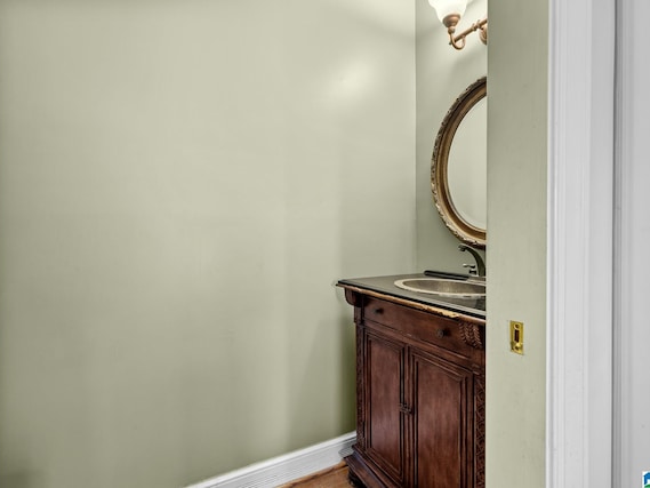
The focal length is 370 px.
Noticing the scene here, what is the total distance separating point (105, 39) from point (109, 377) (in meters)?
1.33

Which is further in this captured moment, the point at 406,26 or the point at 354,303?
the point at 406,26

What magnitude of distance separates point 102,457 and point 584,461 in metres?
1.63

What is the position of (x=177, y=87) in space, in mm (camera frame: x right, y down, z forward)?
(-622, -659, 1566)

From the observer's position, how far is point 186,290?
1606 millimetres

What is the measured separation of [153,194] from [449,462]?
1.50 metres

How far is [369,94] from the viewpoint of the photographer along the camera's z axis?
206 cm

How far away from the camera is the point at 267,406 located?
1785 millimetres

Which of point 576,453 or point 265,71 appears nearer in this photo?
point 576,453

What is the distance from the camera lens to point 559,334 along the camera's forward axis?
0.81m

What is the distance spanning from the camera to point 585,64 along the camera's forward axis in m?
0.81

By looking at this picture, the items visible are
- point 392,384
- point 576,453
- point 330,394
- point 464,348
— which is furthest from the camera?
point 330,394

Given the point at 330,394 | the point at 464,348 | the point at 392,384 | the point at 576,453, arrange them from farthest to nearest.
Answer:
the point at 330,394 > the point at 392,384 > the point at 464,348 > the point at 576,453

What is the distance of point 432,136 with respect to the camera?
2095 millimetres

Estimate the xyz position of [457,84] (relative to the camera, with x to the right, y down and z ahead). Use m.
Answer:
(0.68, -0.82, 1.93)

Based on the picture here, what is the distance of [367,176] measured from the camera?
207 centimetres

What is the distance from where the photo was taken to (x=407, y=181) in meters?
2.20

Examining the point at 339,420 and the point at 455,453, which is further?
the point at 339,420

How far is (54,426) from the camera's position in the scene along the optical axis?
4.55 feet

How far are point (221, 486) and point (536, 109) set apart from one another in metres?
1.86

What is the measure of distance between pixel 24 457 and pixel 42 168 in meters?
1.06

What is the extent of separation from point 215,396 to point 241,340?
266mm

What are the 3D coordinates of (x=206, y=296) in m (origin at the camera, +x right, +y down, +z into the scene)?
(-0.53, 0.23, 1.65)
